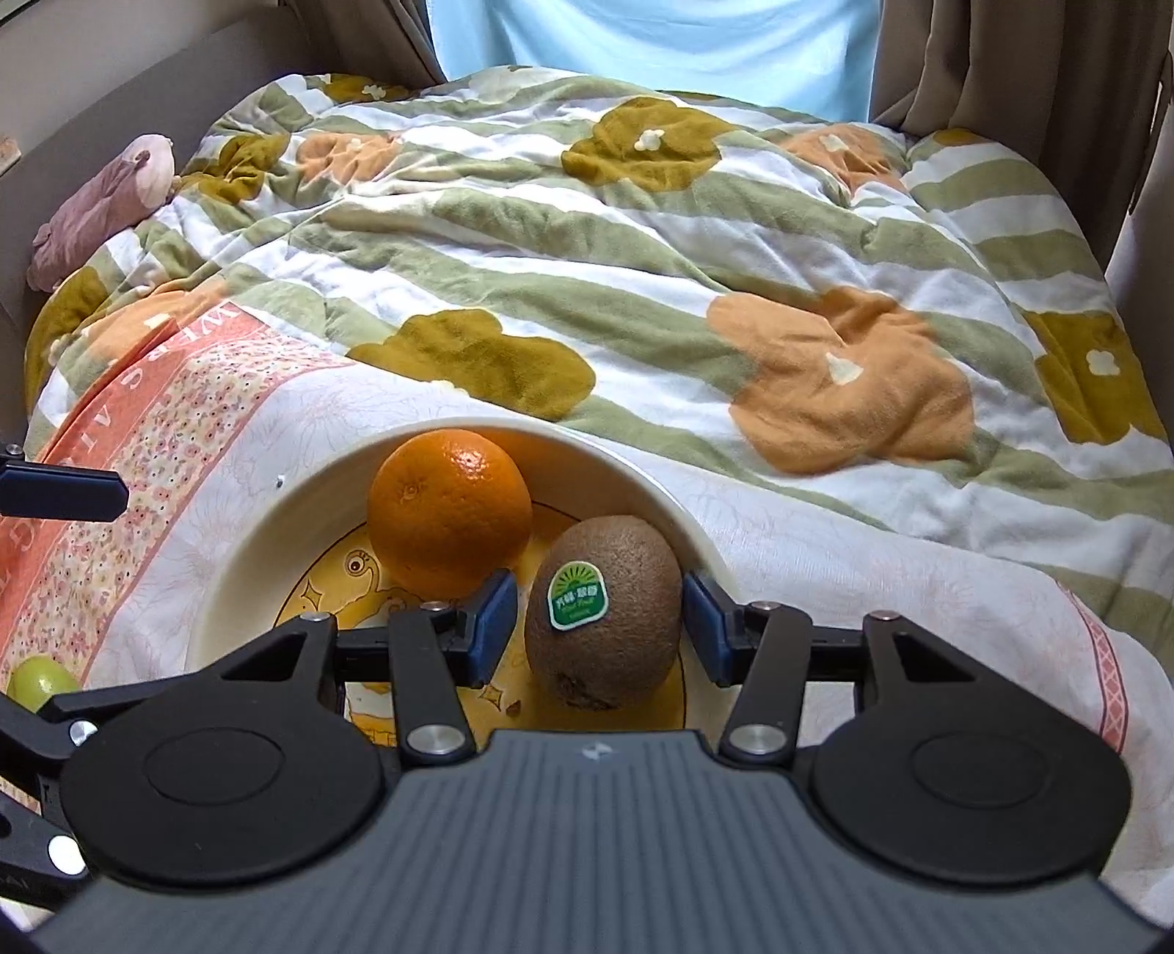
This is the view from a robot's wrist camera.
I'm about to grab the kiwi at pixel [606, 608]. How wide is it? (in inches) 1.5 in.
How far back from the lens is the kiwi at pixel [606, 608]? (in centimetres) 12.6 cm.
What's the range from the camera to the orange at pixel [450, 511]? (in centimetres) 16.7 cm.
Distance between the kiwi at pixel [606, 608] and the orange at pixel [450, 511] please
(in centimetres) 6.6 cm.
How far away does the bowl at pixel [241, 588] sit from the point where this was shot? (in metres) 0.179 m.
